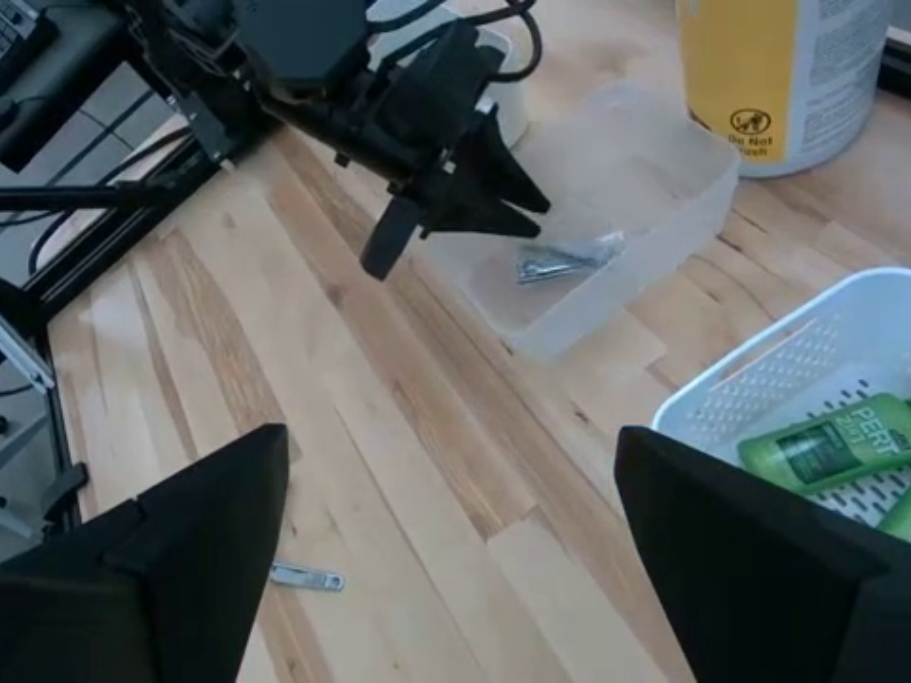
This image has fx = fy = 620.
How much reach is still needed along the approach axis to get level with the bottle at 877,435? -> 17.6 centimeters.
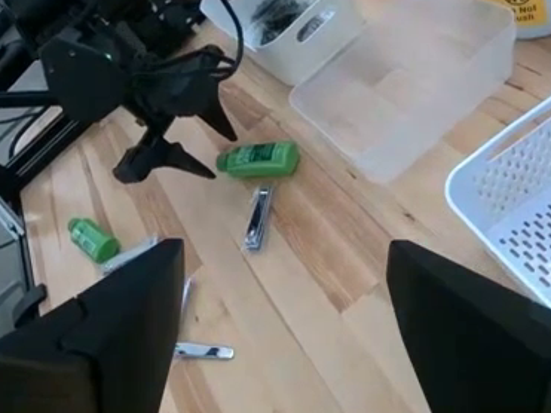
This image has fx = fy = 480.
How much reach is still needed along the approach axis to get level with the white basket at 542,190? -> 24.2 centimeters.
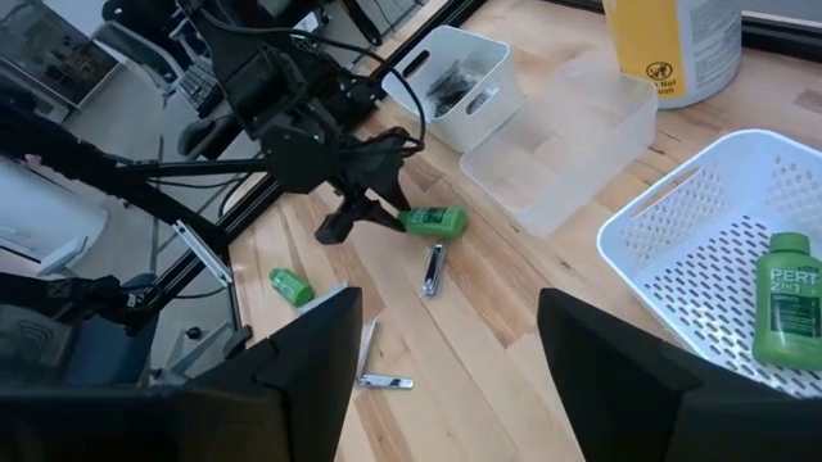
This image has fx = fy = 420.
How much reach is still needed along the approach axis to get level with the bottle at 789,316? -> 15.0 centimeters.
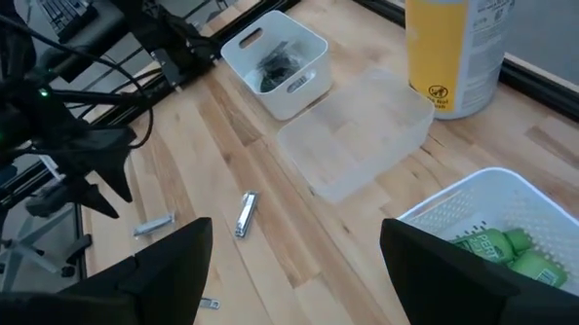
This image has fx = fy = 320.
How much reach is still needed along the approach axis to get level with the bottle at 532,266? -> 16.0 centimeters.
